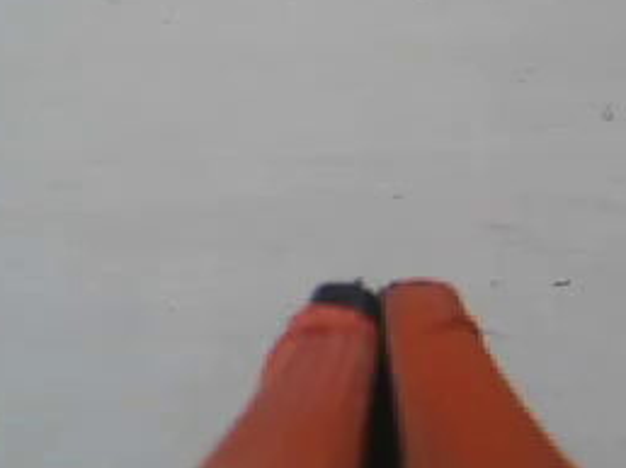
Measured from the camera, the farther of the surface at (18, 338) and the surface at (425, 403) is the surface at (18, 338).
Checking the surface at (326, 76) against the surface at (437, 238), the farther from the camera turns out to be the surface at (326, 76).
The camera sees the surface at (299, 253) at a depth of 37.7 cm.
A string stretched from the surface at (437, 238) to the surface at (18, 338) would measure 12.8 cm.
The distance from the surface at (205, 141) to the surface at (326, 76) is 5.3 cm.
